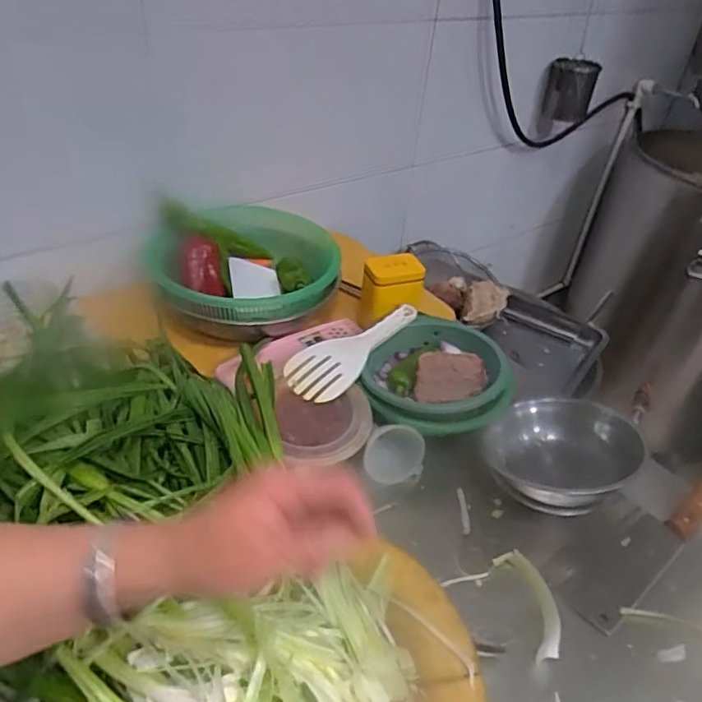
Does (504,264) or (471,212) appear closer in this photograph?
(471,212)

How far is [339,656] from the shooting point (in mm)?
493

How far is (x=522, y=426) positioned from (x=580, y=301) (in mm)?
1226

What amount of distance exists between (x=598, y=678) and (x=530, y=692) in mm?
80

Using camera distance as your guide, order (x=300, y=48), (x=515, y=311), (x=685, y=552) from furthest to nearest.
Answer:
(x=515, y=311) > (x=300, y=48) > (x=685, y=552)

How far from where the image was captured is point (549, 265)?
2.000 metres

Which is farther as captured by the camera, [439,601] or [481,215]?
[481,215]

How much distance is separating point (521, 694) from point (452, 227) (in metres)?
1.230

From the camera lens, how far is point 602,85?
5.393 feet

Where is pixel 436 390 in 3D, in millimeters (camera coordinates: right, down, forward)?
(114, 52, 771)

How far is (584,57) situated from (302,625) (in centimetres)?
148.2

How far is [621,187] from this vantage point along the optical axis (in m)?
1.684

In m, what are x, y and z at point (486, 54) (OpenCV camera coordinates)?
(0.298, -0.653, 1.273)

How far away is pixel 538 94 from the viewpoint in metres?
1.437

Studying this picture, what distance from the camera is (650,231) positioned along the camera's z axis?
5.286 feet

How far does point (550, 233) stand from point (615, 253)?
223mm

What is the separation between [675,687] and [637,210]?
4.447 ft

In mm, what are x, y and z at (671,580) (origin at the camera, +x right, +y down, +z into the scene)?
(389, 278, 699)

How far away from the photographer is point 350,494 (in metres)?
0.314

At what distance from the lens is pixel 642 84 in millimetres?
1677

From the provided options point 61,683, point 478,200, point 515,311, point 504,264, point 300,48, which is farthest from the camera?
point 504,264

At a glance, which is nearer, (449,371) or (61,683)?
(61,683)

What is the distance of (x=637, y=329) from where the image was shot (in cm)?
179.8
